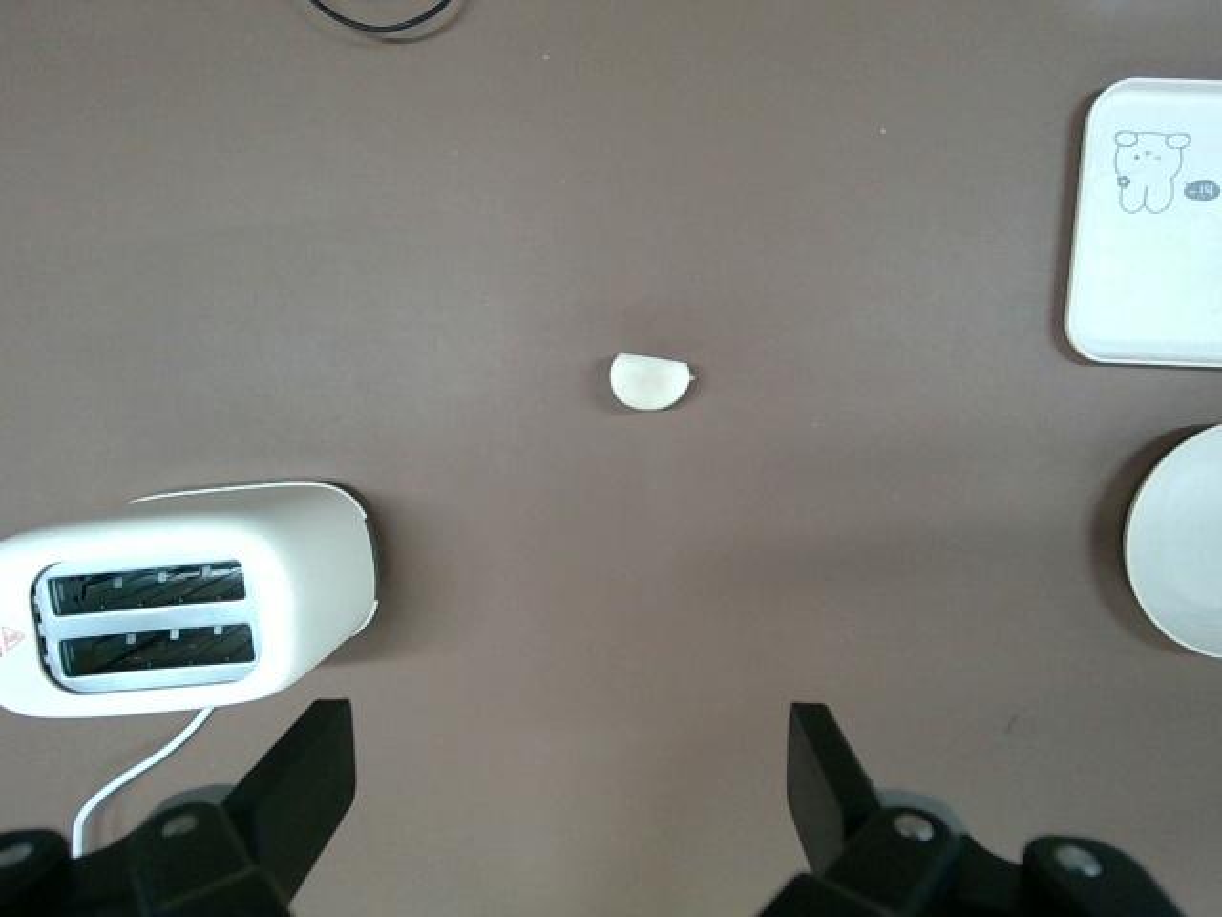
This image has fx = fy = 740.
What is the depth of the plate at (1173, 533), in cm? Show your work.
Actual span ≈ 15.6 cm
Opposite edges: (1173, 451), (1173, 639)
Span in the image = 639 − 451 = 188 px
Distance from the camera = focal length × actual span ÷ span in the image = 740 × 15.6 ÷ 188 = 61.4 cm
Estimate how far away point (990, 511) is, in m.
0.622
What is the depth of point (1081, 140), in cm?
59.1
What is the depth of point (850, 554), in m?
0.626
